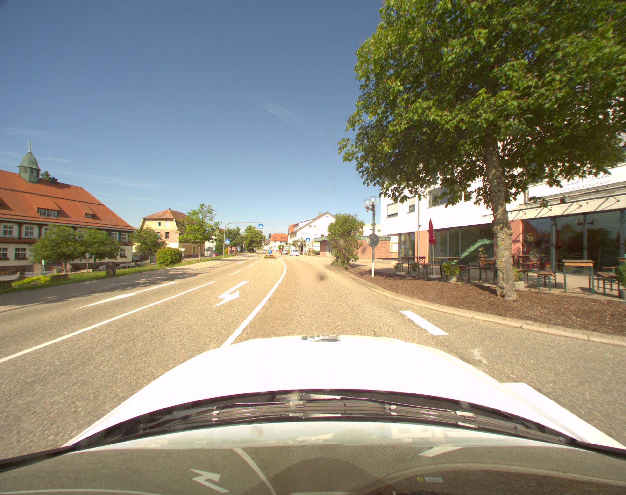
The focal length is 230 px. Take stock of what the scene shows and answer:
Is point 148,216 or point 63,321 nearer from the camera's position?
point 63,321

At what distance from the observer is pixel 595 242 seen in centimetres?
1243

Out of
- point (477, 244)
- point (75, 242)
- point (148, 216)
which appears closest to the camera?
point (477, 244)

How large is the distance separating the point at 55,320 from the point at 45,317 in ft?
1.39

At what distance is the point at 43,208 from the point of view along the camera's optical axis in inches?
1593

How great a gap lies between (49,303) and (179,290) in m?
3.19

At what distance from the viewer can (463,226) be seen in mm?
14493

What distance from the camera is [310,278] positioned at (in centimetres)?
1169

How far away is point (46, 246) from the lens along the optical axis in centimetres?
3386

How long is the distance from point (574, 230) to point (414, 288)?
12701mm

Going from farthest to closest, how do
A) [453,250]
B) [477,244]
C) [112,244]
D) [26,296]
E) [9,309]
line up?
[112,244]
[453,250]
[477,244]
[26,296]
[9,309]

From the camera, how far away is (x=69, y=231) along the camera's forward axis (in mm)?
35773

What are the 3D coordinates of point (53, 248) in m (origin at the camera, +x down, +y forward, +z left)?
(0.34, 34.67, 38.99)

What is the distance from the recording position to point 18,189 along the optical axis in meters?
40.1

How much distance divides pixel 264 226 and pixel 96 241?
93.2 feet

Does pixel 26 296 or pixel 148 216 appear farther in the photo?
pixel 148 216

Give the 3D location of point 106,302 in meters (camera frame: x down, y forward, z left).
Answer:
(1.58, 6.61, 5.94)

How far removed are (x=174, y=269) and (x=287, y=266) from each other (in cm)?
828

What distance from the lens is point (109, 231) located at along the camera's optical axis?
4936cm

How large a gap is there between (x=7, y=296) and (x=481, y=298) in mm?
13771

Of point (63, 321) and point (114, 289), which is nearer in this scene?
point (63, 321)

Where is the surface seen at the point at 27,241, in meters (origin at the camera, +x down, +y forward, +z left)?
(-0.71, 38.01, 46.97)

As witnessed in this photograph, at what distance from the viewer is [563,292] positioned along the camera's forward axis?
19.2ft
